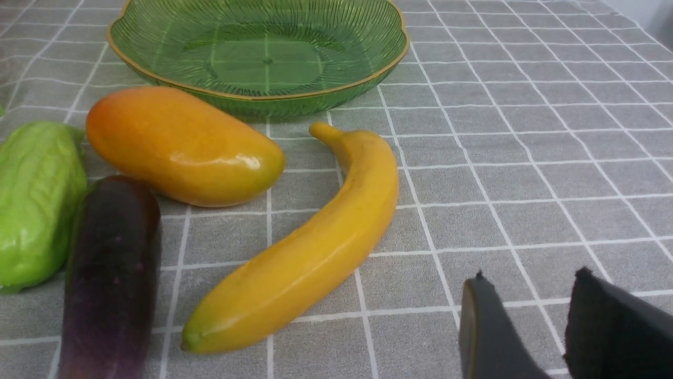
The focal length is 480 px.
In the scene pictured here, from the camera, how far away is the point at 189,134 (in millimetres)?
269

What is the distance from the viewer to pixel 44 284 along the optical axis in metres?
0.251

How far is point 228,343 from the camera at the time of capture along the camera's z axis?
0.676 ft

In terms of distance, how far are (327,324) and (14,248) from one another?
15.0 cm

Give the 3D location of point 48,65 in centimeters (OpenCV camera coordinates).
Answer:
(-25.7, -11.4, 41.1)

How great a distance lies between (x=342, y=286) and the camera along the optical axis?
0.260m

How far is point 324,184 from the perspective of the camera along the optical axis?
1.053 ft

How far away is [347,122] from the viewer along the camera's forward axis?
1.237ft

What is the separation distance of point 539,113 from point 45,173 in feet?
1.169

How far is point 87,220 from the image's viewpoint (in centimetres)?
22.9

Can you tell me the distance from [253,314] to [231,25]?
0.363 meters

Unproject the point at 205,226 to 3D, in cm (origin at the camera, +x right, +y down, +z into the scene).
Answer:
(-8.5, 1.7, 28.8)

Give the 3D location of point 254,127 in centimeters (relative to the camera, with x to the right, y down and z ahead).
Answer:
(-7.0, -5.4, 36.3)

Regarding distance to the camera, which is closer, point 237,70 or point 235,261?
point 235,261

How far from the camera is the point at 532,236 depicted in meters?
0.294

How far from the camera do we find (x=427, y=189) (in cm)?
32.2

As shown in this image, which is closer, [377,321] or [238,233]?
[377,321]

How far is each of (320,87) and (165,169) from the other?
0.613 ft

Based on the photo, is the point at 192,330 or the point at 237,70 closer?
the point at 192,330

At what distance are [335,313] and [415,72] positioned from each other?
272 millimetres

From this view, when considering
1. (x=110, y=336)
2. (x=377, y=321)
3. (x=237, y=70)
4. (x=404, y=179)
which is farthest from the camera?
(x=237, y=70)

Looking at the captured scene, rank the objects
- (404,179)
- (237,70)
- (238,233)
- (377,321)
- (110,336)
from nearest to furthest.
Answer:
(110,336), (377,321), (238,233), (404,179), (237,70)
